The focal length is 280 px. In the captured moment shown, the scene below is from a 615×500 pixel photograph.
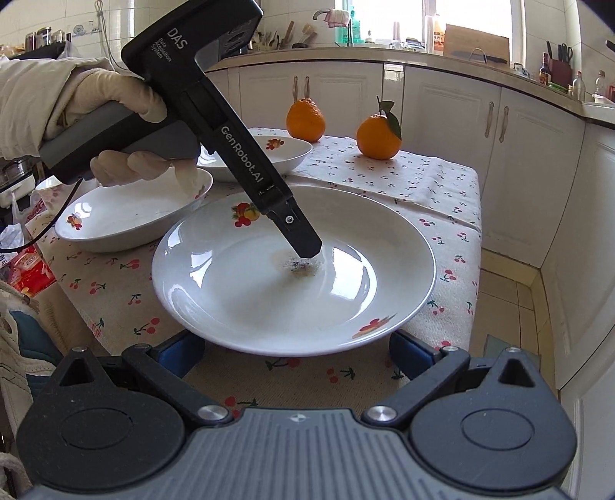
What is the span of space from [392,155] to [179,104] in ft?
1.351

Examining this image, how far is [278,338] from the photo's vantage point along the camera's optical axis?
0.472 ft

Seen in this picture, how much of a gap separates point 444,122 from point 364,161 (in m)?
0.723

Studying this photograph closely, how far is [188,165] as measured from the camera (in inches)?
6.86

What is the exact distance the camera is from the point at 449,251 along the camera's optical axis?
233 millimetres

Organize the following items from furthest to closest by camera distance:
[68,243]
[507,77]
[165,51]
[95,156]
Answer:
1. [507,77]
2. [68,243]
3. [95,156]
4. [165,51]

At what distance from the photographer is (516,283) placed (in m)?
0.994

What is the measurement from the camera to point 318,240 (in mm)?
179

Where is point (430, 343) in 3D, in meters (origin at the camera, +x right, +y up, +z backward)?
(0.078, -0.046, -0.152)

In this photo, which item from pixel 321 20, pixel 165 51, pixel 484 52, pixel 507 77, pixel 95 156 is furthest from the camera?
pixel 321 20

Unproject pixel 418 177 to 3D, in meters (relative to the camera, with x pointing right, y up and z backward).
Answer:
(0.185, 0.132, -0.399)

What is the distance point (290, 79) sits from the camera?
111.4cm

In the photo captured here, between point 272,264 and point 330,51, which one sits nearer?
point 272,264

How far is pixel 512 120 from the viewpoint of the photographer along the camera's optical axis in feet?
2.368

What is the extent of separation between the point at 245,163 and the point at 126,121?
0.087 metres

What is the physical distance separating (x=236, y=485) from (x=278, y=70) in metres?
1.430

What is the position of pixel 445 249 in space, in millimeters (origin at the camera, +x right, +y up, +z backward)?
(134, 13, -236)

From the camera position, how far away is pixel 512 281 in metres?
1.010

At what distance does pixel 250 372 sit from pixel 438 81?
113.3 centimetres

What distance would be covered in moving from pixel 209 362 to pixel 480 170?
1146mm

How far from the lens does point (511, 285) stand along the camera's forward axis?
0.990m

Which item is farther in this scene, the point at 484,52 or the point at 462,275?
the point at 484,52

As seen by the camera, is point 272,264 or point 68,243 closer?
point 272,264
